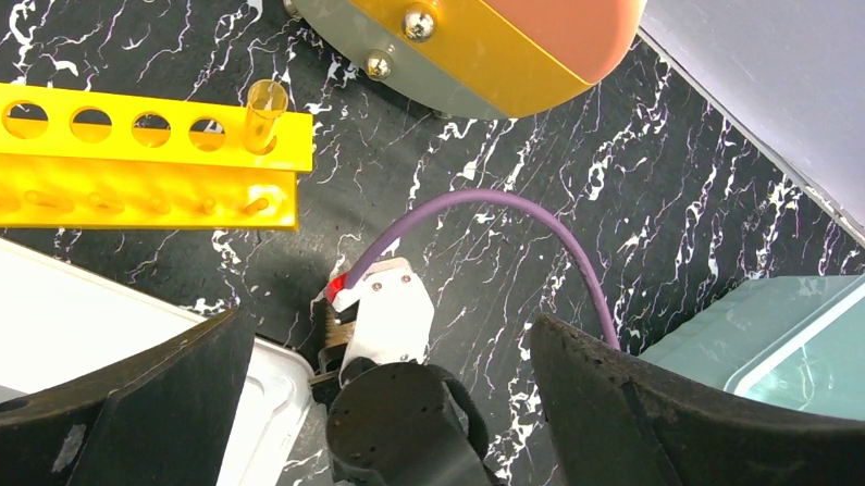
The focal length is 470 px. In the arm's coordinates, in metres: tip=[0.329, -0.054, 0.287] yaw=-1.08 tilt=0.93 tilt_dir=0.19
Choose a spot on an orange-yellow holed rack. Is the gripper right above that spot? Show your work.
Orange-yellow holed rack: pixel (127, 152)
Going straight down, the gripper lands at: (274, 283)
Error right in the image ≈ -0.098 m
Error up in the image ≈ 0.084 m
Image right, in the arm's axes = (cos(yaw), sin(yaw)) = (cos(-1.08), sin(-1.08)) = (0.471, -0.882)
Image up, in the arm's axes = (-sin(yaw), cos(yaw)) = (0.882, 0.471)
Move = error right * image right + error up * image up = -0.098 * (0.471, -0.882) + 0.084 * (0.882, 0.471) = (0.028, 0.126) m
New position = tip + move = (0.329, -0.054) + (0.028, 0.126) = (0.357, 0.072) m
Length of the move = sqrt(0.028^2 + 0.126^2) = 0.129 m
Lined up (within 0.02 m)? 0.129 >= 0.02, so no
